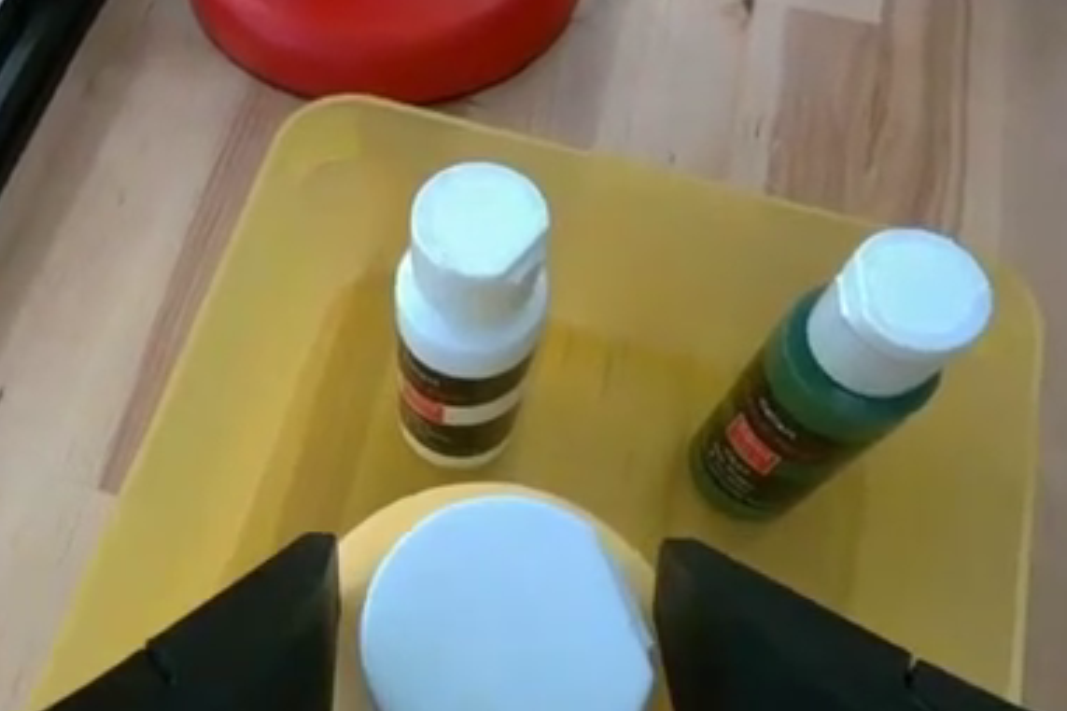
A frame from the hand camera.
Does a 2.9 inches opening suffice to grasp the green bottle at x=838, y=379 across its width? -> Yep
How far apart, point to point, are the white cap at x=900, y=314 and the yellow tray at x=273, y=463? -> Taking depth into account, the white cap at x=900, y=314 and the yellow tray at x=273, y=463 are 6.5 inches apart.
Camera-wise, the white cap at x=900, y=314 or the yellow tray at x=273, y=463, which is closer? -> Between the yellow tray at x=273, y=463 and the white cap at x=900, y=314, the nearer to the camera turns out to be the white cap.
